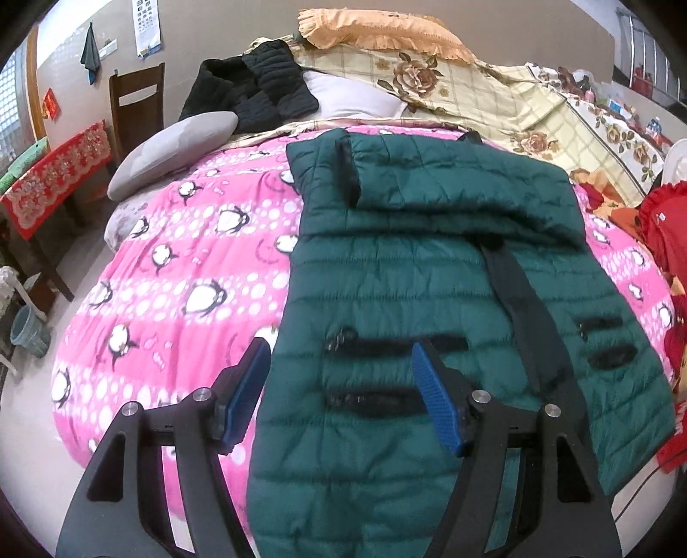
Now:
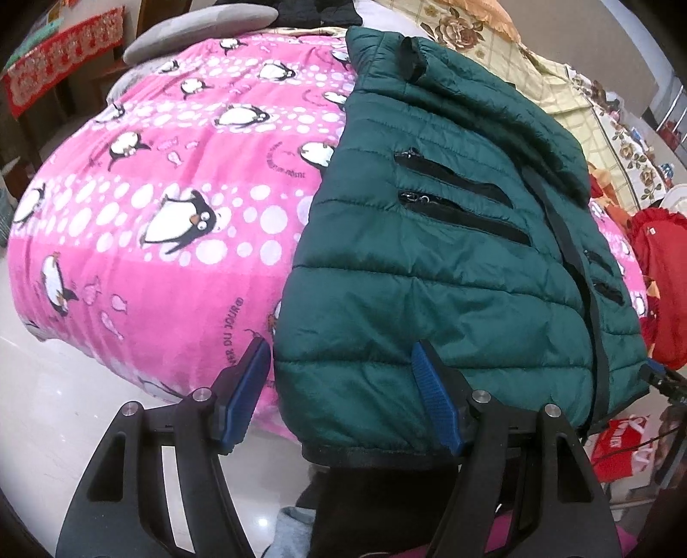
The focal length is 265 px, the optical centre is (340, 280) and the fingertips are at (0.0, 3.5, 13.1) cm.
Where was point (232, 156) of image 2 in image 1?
[200, 358]
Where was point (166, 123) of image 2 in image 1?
[146, 314]
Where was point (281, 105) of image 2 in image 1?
[236, 274]
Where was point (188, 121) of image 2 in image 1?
[162, 310]
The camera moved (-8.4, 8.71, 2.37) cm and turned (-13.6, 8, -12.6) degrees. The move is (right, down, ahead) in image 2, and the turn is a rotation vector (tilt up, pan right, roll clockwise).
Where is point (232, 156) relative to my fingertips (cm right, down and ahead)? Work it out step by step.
In image 1: (200, 358)
Lens distortion: too large to triangulate
Depth by eye ~ 18.0 cm
Right of the camera ~ -8.5 cm
Down from the camera ~ -9.8 cm
From the fingertips = (right, down, depth) - fingertips = (-8.5, -9.8, 18.0) - (0.0, 3.5, 13.1) = (-8.5, -13.3, 4.9) cm
Is that point where the fingertips would close? no
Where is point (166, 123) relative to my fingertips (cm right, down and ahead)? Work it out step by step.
In image 1: (146, 314)
Lens distortion: noticeable, but triangulation still works here
With the camera's turn undone = (146, 314) rotated by (13.6, -8, 12.6) degrees = (82, 197)
Disparity in x = 82 - 166 = -84 px
Pixels from centre = 82 - 340 = -258 px
Depth = (focal length * move right - pixels from centre * move ahead) / disparity = (265 * (-8.4) - (-258) * 2.37) / (-84) = (-2226 - (-611.46)) / (-84) = -1614.54 / (-84) = 19.2 cm
Right of the camera ~ -17.8 cm
Down from the camera ~ -16.1 cm
From the fingertips = (right, down, depth) - fingertips = (-17.8, -16.1, 19.2) - (0.0, 3.5, 13.1) = (-17.8, -19.6, 6.1) cm
Is that point where the fingertips would close? no
